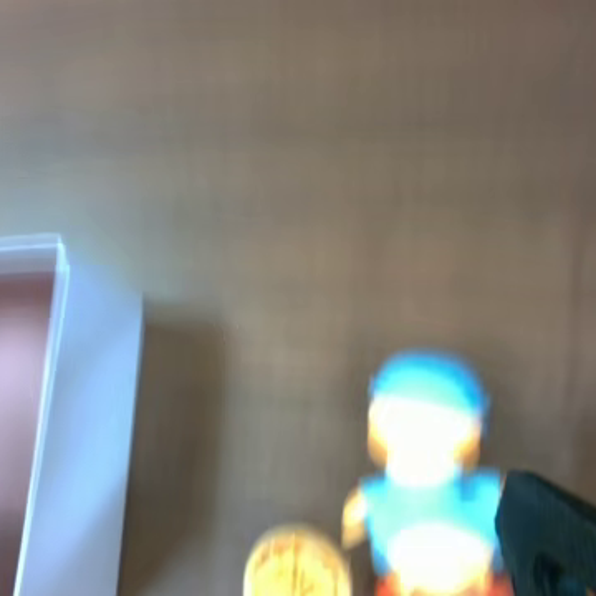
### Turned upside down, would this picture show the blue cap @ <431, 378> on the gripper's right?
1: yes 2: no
2: no

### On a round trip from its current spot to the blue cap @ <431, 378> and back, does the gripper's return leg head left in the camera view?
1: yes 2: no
1: yes

